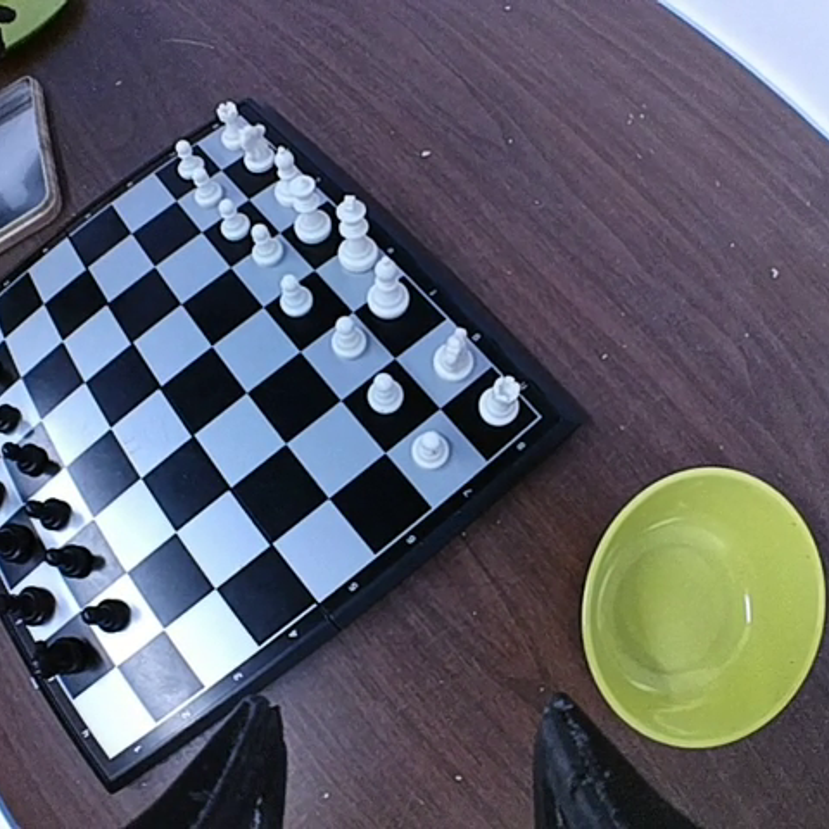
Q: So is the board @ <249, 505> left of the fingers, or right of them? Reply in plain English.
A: The lateral correction needed for the board @ <249, 505> is to the left.
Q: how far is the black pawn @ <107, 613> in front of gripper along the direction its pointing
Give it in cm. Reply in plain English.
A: The along-axis distance from the fingertips to the black pawn @ <107, 613> works out to 11.1 cm.
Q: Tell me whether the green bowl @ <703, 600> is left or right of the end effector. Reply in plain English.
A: In the photo, the green bowl @ <703, 600> is found to the right of the gripper.
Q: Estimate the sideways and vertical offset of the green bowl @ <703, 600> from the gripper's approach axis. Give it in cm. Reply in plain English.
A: In gripper coordinates, pointing the fingers straight at the green bowl @ <703, 600> calls for a shift of 13.8 cm to the right and 8.8 cm down.
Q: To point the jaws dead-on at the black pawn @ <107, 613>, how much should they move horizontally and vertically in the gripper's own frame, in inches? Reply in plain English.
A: The alignment correction needed for the black pawn @ <107, 613> in the tool frame is 5.2 in to the left and 3.5 in down.
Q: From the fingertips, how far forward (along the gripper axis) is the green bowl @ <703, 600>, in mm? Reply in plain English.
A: The forward distance from the fingertips along the approach axis to the green bowl @ <703, 600> is 119 mm.
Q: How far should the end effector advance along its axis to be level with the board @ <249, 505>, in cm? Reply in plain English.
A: The remaining forward travel before the fingers are even with the board @ <249, 505> is 15.1 cm.
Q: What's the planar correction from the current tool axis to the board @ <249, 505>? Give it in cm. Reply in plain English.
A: To center the board @ <249, 505> on the tool axis, the gripper moves 6.8 cm to the left and 5.2 cm down.
